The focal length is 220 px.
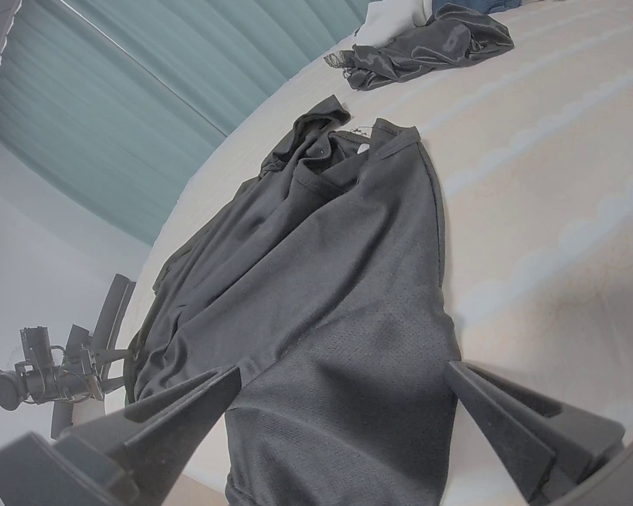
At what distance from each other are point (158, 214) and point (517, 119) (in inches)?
101.69

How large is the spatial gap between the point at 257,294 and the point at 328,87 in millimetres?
462

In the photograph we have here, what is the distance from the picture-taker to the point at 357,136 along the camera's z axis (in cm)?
20.0

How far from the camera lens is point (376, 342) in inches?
3.96

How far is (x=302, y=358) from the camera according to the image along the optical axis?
0.11 metres

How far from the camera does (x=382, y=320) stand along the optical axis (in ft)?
0.35

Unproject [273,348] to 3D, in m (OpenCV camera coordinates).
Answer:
(-0.030, 0.065, 0.145)

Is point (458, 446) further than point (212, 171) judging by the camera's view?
No

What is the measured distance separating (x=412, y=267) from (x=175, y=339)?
28.6 cm

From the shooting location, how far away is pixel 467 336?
8.4 centimetres

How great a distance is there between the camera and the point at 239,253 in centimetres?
21.5

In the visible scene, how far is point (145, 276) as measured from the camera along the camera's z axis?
0.79m

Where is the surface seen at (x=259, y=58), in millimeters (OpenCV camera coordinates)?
(-382, -1225, 1137)

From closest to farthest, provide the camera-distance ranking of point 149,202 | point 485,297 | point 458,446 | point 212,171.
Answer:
1. point 458,446
2. point 485,297
3. point 212,171
4. point 149,202

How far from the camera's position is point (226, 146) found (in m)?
0.97

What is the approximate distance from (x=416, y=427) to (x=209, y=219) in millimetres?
491

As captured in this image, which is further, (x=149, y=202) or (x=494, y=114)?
(x=149, y=202)

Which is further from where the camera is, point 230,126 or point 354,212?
point 230,126

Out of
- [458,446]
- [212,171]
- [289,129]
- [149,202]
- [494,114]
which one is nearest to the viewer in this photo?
[458,446]

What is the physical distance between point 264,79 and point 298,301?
5.363 ft

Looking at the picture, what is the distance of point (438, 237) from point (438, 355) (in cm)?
6.2

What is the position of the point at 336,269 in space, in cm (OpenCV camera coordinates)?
(1.3, 1.1, 14.6)

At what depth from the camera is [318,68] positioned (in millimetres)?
657
